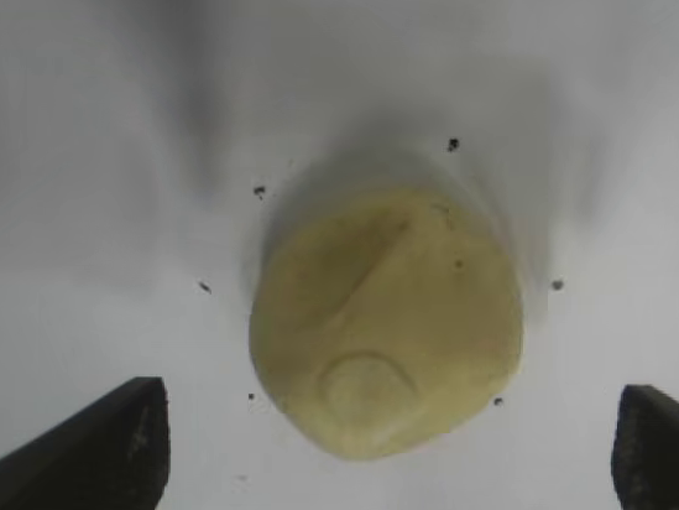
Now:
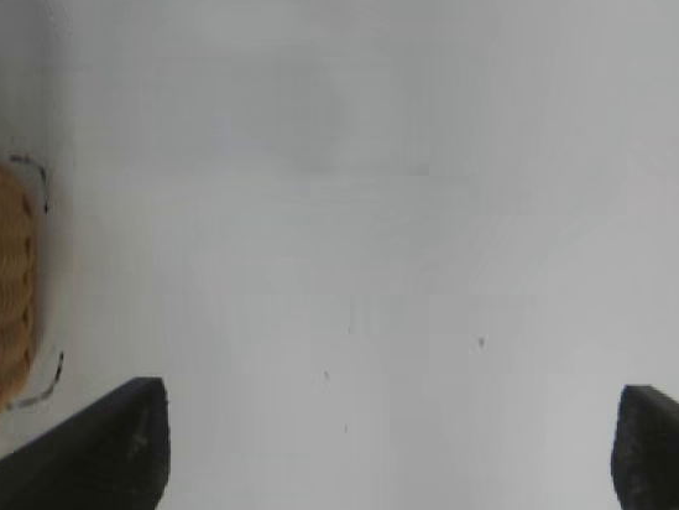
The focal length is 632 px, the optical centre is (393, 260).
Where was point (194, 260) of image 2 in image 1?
out of view
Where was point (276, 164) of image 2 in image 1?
out of view
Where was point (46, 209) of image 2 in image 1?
out of view
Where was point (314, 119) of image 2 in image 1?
out of view
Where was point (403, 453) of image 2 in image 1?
[365, 472]
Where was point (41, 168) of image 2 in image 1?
out of view
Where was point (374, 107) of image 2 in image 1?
out of view
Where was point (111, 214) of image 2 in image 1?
out of view
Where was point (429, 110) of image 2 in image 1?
out of view
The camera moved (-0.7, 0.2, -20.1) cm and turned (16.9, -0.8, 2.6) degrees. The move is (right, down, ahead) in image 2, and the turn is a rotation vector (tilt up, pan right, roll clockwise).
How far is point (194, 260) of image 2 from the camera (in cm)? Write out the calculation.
Match in image 1: out of view, so can't triangulate
Estimated depth ≈ 35.6 cm
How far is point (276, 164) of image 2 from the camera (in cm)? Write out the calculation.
Match in image 1: out of view, so can't triangulate
Estimated depth ≈ 35.3 cm
